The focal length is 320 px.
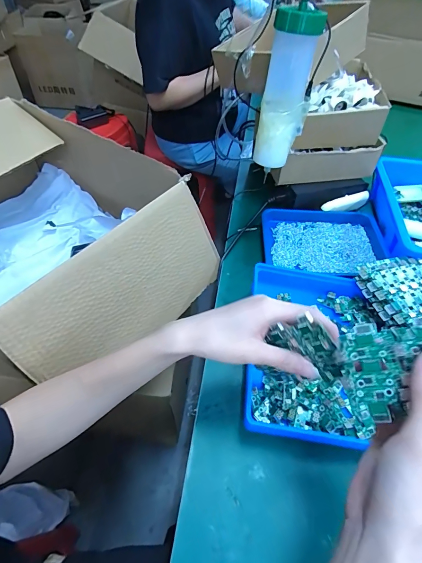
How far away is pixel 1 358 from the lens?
76.8 cm

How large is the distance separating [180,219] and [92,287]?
6.92 inches

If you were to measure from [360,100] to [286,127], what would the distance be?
219 mm

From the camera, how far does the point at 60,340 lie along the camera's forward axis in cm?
39.7

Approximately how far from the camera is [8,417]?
323 mm

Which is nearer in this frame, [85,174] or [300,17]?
[300,17]

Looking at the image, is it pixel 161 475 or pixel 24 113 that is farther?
pixel 161 475

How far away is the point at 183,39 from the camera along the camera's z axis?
3.599 ft

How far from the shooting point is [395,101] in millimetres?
1054

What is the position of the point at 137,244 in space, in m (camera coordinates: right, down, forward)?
(-0.105, -0.053, 0.456)

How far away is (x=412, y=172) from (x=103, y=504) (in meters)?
1.192

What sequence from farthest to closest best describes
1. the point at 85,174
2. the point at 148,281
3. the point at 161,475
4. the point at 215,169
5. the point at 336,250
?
the point at 215,169
the point at 161,475
the point at 85,174
the point at 336,250
the point at 148,281

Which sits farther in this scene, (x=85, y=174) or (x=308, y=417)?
(x=85, y=174)

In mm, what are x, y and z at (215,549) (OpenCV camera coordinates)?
(4, 268, 326)

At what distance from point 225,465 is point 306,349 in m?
0.186

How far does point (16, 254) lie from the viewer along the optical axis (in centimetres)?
69.7

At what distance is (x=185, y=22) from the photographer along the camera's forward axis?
104.6 centimetres

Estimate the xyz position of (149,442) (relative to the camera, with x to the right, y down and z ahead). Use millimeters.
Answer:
(-193, 506, 1014)

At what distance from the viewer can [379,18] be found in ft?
3.043

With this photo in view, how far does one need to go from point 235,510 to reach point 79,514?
2.729 feet

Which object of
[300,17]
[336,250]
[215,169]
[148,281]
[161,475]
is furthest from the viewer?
[215,169]

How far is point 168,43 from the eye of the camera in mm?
1115

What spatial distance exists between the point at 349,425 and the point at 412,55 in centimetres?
114.8
